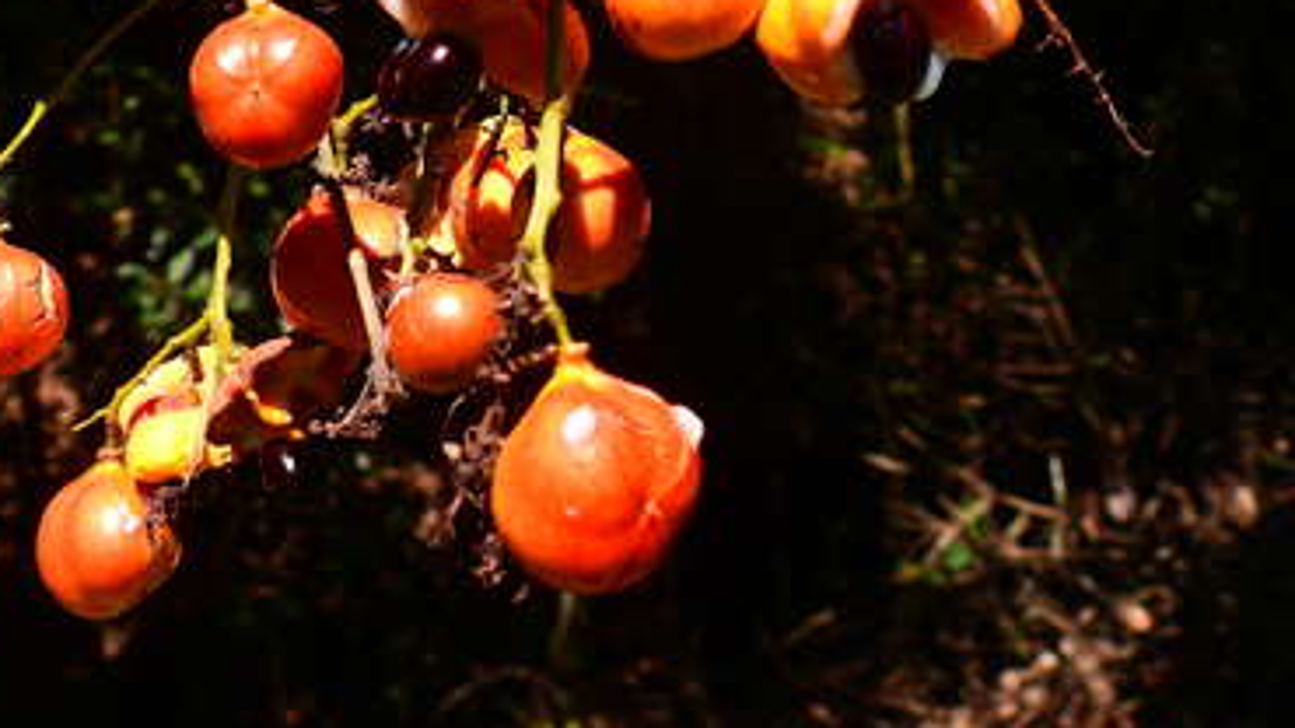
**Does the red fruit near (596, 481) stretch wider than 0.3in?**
Yes

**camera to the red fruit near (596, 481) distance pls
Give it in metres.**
0.220m

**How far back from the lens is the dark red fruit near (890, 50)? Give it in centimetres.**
23.6cm

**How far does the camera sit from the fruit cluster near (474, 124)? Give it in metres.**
0.256m

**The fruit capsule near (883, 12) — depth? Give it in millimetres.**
236mm

